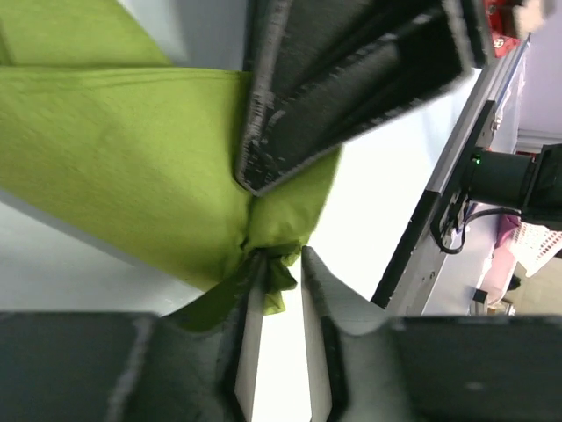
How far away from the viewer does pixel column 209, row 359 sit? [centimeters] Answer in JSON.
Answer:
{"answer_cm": 4.9}
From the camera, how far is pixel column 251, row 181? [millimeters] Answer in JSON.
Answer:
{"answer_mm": 133}
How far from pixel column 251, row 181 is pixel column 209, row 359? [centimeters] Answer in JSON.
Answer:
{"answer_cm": 9.1}
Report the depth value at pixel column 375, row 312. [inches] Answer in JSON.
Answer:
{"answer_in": 3.1}
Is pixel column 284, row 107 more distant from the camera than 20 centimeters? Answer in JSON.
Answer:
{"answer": false}
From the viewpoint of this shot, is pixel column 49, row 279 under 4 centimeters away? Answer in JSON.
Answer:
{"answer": false}
